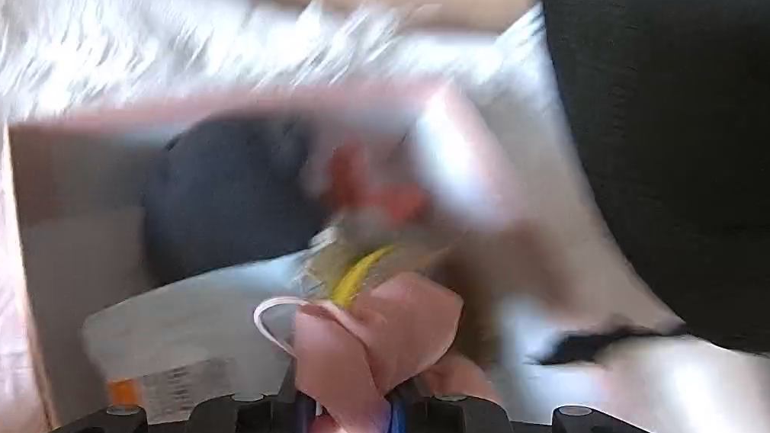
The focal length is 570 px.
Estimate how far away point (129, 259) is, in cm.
22.1
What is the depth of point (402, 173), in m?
0.29
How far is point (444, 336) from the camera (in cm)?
13.2
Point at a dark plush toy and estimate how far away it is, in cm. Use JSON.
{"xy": [223, 197], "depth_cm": 18.1}
